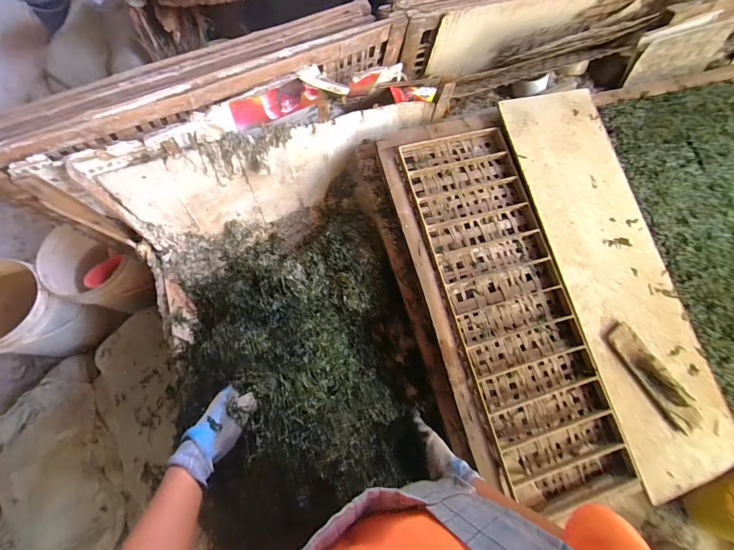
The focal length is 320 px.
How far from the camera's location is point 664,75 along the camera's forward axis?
0.783 m

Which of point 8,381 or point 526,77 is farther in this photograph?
point 8,381

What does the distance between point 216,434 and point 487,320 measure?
1.615 feet

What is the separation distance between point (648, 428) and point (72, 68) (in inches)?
102.92

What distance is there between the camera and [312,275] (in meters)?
0.714

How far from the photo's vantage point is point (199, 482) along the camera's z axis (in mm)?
409

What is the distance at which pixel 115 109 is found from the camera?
51.8cm

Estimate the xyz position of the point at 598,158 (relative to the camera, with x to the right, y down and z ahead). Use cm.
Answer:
(49.2, -24.9, 68.9)

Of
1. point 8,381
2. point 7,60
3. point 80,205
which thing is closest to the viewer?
point 80,205

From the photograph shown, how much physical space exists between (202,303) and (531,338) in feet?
2.266

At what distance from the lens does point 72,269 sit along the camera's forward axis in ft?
4.043

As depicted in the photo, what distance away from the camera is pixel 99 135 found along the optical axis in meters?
0.537

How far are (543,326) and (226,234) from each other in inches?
29.09

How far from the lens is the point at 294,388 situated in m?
0.505

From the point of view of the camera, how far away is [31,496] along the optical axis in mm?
940

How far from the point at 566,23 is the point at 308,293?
35.45 inches

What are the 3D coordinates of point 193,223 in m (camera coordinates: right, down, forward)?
(-0.406, -0.122, 0.759)

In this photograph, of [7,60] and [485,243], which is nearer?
[485,243]

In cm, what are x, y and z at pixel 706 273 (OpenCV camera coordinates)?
(73.6, -0.4, 70.3)

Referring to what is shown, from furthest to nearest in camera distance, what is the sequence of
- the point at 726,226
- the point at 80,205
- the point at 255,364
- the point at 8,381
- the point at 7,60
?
the point at 7,60 > the point at 8,381 > the point at 726,226 > the point at 80,205 > the point at 255,364

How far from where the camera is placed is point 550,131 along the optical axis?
676mm

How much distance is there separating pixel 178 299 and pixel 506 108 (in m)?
0.815

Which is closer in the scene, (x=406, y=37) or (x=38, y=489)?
(x=406, y=37)
